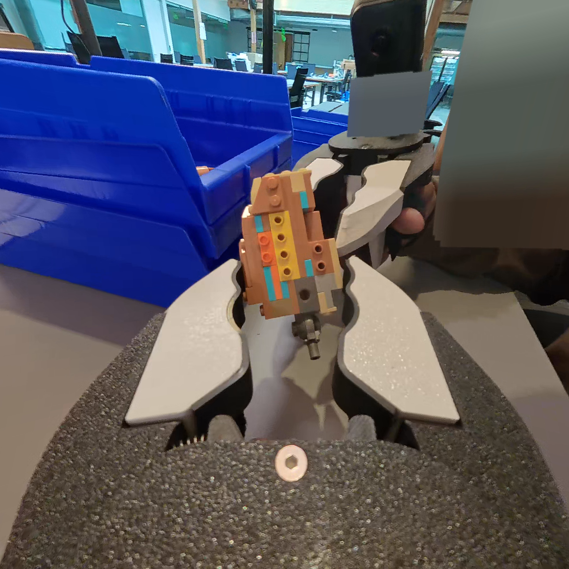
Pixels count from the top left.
Question: How far is point (396, 266) from me, looking through this camera?
A: 223.0 centimetres B: 63.0 centimetres C: 118.6 centimetres D: 33.5 centimetres
Answer: D

Question: Tell me if point (406, 188) is nearer to the camera than 30 centimetres.
A: Yes B: No
Answer: A

Question: Quick one: depth of point (86, 96)?
A: 7.2 centimetres B: 14.2 centimetres
Answer: B

Question: I want to know how far point (396, 266) is from point (406, 188).
A: 19.9 centimetres B: 41.4 centimetres C: 85.9 centimetres D: 178.4 centimetres
Answer: A

